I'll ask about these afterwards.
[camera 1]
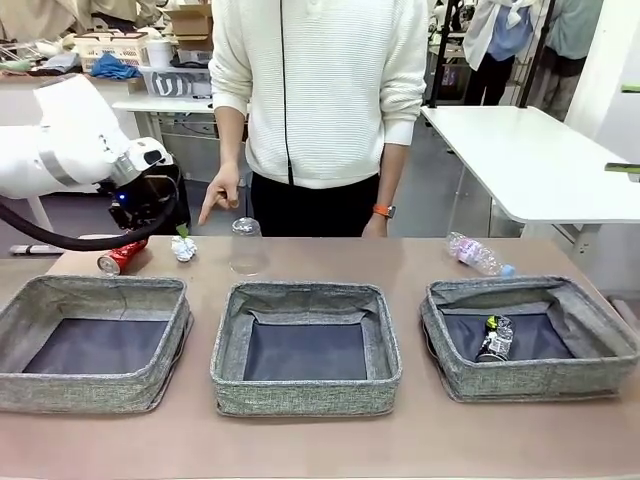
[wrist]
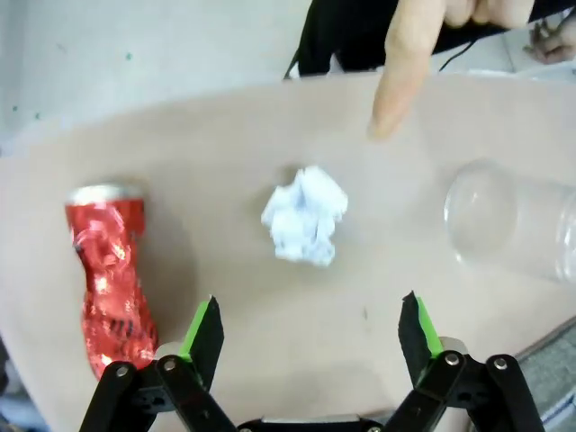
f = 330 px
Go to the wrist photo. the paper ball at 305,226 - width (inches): 1.8
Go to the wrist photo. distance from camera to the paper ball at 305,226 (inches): 7.4
